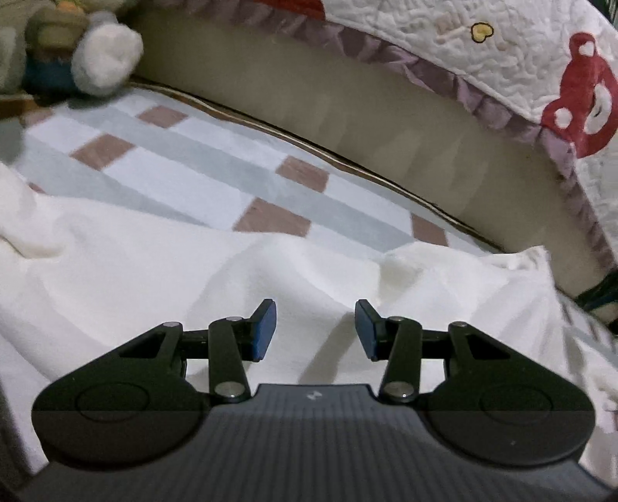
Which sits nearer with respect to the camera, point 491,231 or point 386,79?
point 386,79

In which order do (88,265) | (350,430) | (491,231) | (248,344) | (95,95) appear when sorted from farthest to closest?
(491,231) → (95,95) → (88,265) → (248,344) → (350,430)

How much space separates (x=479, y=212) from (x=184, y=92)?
0.603 m

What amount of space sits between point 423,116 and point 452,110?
0.050 meters

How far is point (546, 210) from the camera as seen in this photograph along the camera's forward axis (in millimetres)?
426

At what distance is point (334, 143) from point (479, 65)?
0.282 m

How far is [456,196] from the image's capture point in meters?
0.473

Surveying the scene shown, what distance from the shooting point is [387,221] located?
1.268 feet

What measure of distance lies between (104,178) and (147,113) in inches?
7.20

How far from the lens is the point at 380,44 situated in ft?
1.136

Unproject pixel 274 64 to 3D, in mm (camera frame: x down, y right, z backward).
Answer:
(-287, -62, -411)

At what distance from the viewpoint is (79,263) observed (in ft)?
0.587

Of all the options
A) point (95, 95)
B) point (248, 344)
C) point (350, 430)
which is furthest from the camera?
point (95, 95)

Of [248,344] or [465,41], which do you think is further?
[465,41]

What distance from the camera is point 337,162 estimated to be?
0.464 meters

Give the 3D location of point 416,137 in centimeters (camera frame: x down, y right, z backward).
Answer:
(-16.7, 17.1, -43.4)

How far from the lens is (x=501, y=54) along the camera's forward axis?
0.303 metres

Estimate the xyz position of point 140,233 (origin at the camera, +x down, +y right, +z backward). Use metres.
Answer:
(-0.005, -0.153, -0.227)

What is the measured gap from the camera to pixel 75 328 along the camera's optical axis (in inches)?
5.73

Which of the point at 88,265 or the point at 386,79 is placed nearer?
the point at 88,265

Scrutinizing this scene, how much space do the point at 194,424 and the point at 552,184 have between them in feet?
1.974

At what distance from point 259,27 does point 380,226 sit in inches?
14.50

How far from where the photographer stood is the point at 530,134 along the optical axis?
0.335 meters
